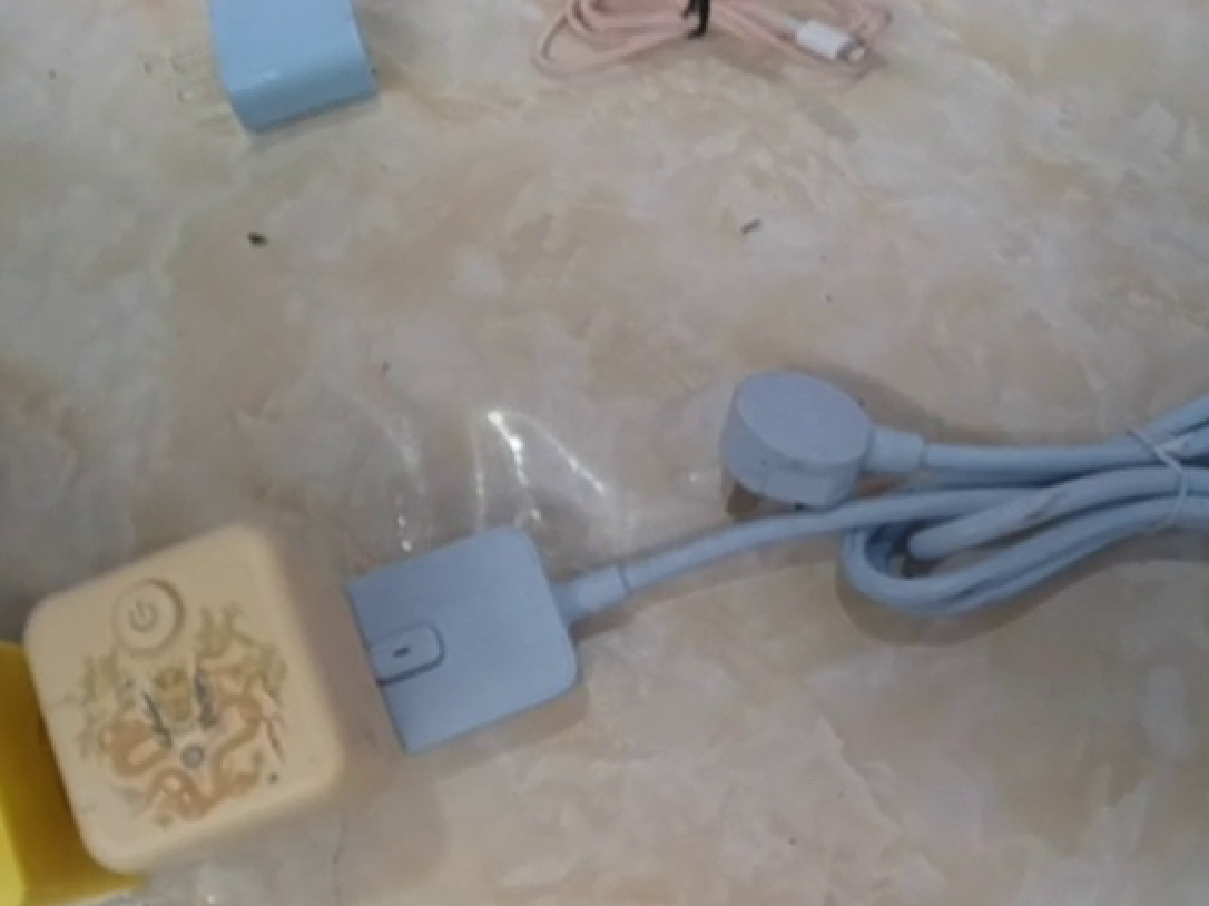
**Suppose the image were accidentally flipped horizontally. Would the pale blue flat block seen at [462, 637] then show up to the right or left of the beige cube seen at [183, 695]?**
Left

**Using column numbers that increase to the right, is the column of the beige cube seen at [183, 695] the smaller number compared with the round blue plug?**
Yes

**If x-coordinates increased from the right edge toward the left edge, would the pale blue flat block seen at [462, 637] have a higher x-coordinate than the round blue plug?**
Yes

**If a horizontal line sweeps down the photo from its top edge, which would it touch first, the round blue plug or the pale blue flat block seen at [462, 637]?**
The round blue plug

